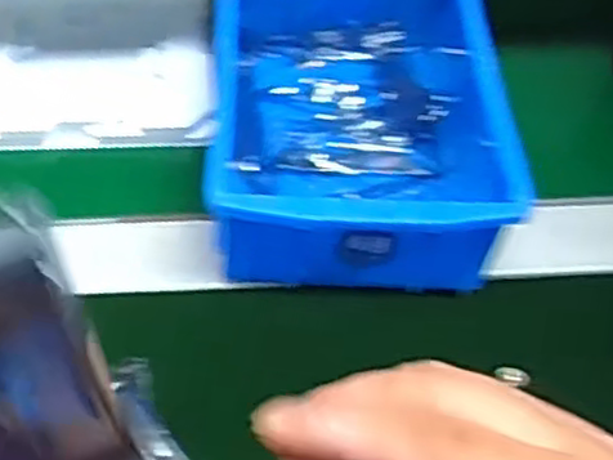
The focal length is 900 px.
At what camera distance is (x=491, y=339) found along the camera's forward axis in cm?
46.8

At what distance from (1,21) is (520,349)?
0.343 metres

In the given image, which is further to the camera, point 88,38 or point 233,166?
point 88,38

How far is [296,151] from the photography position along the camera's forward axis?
467mm

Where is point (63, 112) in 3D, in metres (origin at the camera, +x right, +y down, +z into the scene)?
(-0.133, -0.064, 0.477)

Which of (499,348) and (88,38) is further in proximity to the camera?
(88,38)

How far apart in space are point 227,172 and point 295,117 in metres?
0.052

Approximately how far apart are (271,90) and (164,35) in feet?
0.257

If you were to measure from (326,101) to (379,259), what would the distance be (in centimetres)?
11.9

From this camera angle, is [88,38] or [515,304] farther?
[88,38]

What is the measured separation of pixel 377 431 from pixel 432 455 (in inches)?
0.55

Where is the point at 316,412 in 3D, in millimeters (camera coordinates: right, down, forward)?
(2, 44, 220)

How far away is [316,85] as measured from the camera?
0.502m

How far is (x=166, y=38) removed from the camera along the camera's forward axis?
1.712 feet

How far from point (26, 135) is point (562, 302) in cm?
28.6

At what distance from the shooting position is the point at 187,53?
20.17 inches

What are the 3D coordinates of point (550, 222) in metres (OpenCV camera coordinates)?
(0.121, -0.004, 0.477)

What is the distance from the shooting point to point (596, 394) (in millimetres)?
459

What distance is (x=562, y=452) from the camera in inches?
8.25

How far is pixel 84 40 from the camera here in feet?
1.684

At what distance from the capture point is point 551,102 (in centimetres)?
58.7
